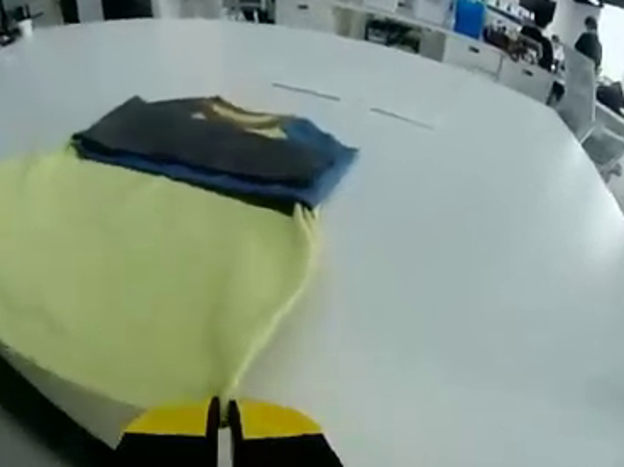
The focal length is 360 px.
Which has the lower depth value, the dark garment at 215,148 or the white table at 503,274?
the white table
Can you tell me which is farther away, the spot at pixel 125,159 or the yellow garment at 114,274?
the spot at pixel 125,159
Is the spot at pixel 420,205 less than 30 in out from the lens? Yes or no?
yes
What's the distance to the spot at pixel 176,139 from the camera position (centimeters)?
approx. 38.5 cm
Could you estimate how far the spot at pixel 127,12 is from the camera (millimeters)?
approx. 2133 mm
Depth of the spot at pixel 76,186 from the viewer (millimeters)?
approx. 307 mm
